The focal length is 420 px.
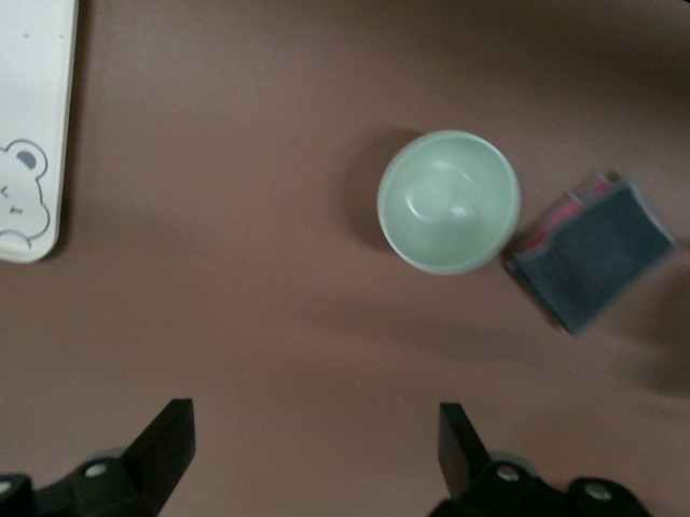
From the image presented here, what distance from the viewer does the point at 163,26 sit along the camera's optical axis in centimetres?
35.5

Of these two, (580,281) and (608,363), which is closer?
(580,281)

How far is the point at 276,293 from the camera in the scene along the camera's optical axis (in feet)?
1.399

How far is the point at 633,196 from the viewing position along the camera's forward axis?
1.341 ft

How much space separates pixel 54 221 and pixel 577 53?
511 mm

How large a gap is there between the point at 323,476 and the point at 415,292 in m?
0.251

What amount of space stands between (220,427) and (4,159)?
337 mm

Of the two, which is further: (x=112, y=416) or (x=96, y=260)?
(x=112, y=416)

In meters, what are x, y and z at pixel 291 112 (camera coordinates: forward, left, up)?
(0.380, 0.051, 0.135)

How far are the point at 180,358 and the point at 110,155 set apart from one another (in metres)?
0.213

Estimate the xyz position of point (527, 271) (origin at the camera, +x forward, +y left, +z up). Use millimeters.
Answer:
(411, -178, -12)

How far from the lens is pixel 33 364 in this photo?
43.3 centimetres

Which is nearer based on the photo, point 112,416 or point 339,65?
point 339,65

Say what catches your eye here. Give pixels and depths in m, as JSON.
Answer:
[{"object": "pale green bowl", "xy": [449, 203], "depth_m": 0.400}, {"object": "dark sponge", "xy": [591, 251], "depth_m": 0.415}]

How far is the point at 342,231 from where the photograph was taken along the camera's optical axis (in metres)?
0.412

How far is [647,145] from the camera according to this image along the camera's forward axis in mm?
407

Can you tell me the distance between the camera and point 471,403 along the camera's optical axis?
47.6 centimetres

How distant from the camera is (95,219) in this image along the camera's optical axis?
1.296 ft
